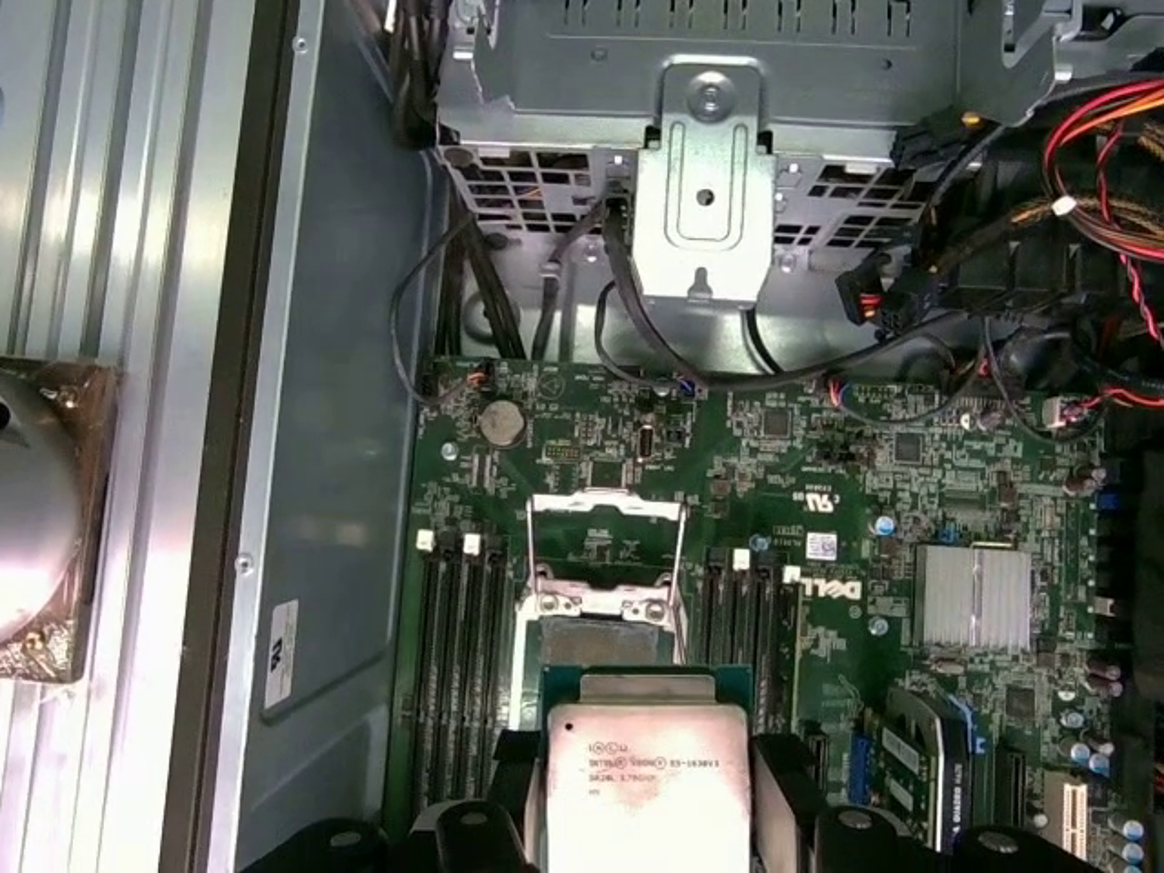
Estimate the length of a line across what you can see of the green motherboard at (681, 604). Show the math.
True span ≈ 30.2 cm
Opposite edges: (402, 592), (1093, 623)
Apparent span = √((1093 − 402)² + (623 − 592)²) = 692 px
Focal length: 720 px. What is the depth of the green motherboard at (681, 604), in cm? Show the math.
Depth = focal length × true span ÷ apparent span = 720 × 30.2 ÷ 692 = 31.4 cm
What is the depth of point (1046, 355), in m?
0.314
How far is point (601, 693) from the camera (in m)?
0.146
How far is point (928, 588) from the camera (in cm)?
30.3
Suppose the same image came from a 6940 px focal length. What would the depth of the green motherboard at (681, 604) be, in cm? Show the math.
Depth = focal length × true span ÷ apparent span = 6940 × 30.2 ÷ 692 = 302.9 cm
